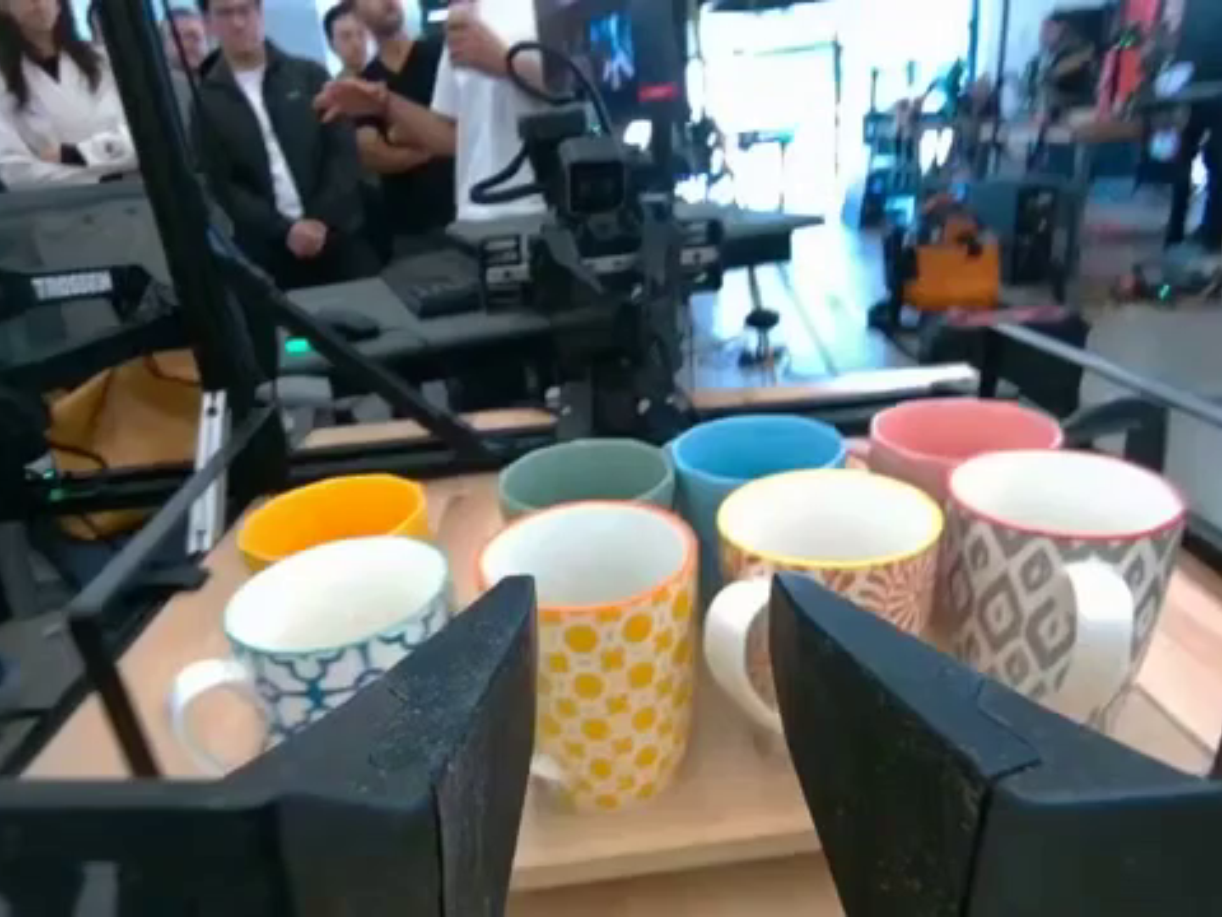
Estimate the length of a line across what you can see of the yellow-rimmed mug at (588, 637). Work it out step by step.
True span ≈ 12.7 cm
Edge pixels: (588, 503), (588, 808)
Apparent span = 808 - 503 = 305 px
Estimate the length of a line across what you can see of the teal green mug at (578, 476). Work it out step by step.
True span ≈ 9.1 cm
Edge pixels: (499, 482), (674, 470)
Apparent span = sqrt((674 - 499)^2 + (482 - 470)^2) = 175 px
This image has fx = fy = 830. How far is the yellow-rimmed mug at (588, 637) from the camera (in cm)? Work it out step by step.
Distance = focal length * true span / apparent span = 830 * 12.7 / 305 = 34.6 cm
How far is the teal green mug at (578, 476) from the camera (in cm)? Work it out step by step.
Distance = focal length * true span / apparent span = 830 * 9.1 / 175 = 43.2 cm
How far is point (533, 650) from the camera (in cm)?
9.7
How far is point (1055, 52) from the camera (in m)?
4.494
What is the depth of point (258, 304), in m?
0.748
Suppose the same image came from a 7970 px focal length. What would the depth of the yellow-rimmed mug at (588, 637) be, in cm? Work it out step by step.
Distance = focal length * true span / apparent span = 7970 * 12.7 / 305 = 331.9 cm
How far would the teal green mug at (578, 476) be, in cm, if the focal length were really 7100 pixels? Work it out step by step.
Distance = focal length * true span / apparent span = 7100 * 9.1 / 175 = 369.2 cm
